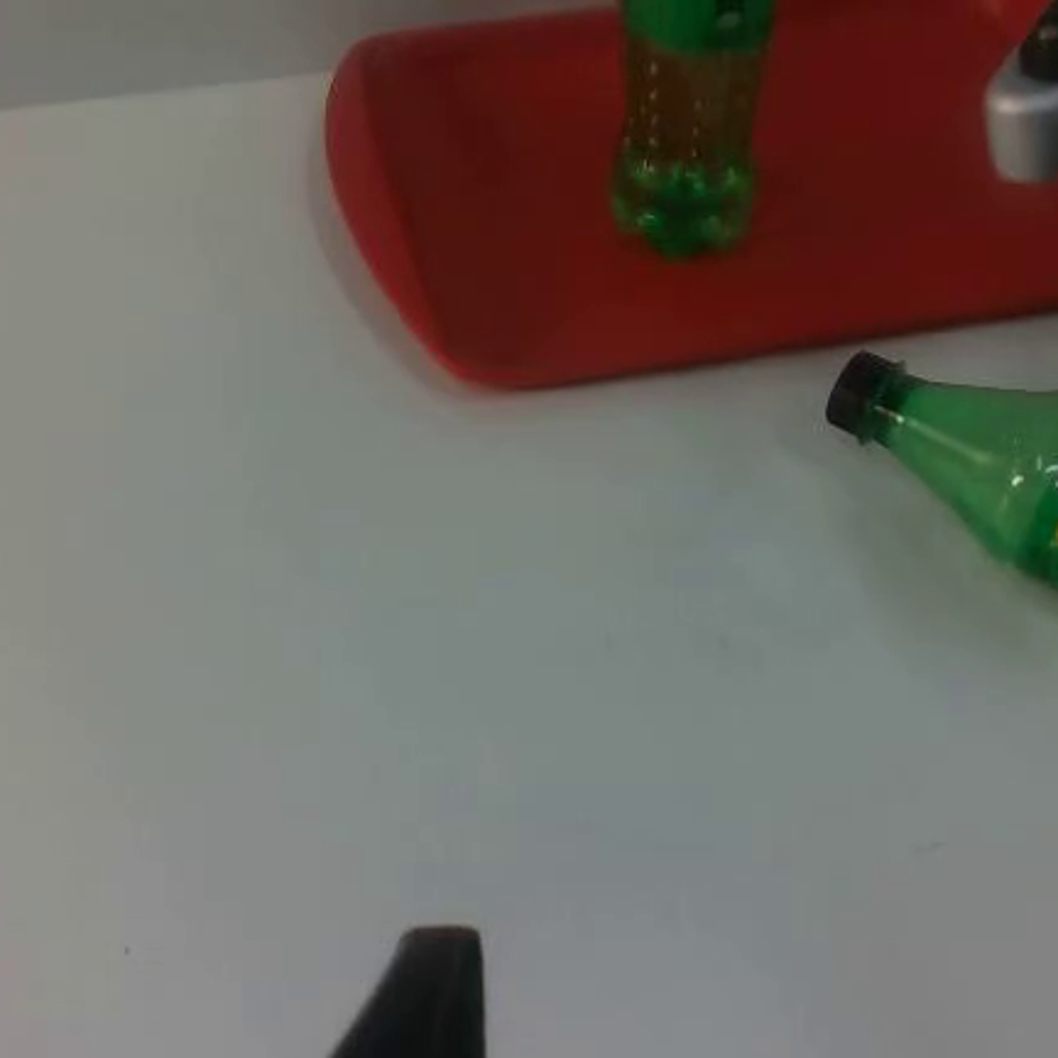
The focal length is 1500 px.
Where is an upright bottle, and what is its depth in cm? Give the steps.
Position in the image: (686, 126)
Opposite edges: (622, 123), (749, 131)
Size in pixels = √((749 - 622)² + (131 - 123)²) = 127 px
Real size ≈ 5.1 cm
Distance = focal length · real size / size in pixels = 1500 · 5.1 / 127 = 60.2 cm
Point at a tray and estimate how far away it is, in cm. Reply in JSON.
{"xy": [517, 322], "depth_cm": 60.8}
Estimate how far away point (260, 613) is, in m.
0.514
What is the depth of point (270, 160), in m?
0.686
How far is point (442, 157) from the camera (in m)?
0.679
